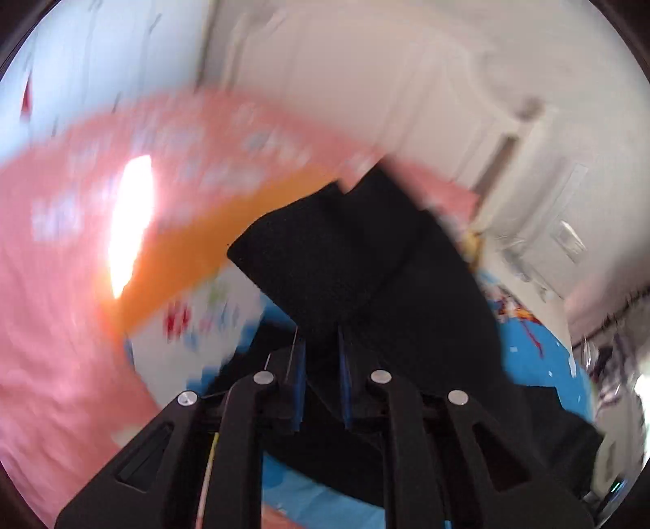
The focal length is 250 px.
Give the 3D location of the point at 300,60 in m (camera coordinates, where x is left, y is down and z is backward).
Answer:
(0.099, -0.875, -0.791)

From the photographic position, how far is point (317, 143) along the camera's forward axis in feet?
2.34

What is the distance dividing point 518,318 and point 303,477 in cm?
52.2

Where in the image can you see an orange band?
[211, 243]

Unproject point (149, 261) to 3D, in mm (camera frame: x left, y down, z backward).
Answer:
(239, -9, -284)

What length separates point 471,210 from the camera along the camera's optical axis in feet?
2.24

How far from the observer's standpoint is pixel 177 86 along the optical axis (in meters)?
1.12

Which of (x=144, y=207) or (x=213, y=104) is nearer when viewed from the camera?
(x=144, y=207)

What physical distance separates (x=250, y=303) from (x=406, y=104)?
0.81m

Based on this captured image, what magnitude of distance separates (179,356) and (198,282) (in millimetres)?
98

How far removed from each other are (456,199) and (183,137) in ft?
2.63

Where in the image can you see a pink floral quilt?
[61,325]

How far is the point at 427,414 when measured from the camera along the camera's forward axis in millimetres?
65

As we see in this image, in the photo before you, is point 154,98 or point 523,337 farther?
point 154,98

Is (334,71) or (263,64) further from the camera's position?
(263,64)

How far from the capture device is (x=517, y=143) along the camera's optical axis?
53.7 centimetres

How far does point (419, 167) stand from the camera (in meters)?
0.71

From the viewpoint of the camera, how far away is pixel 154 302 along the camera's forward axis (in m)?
0.25

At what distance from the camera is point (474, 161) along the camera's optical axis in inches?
26.35
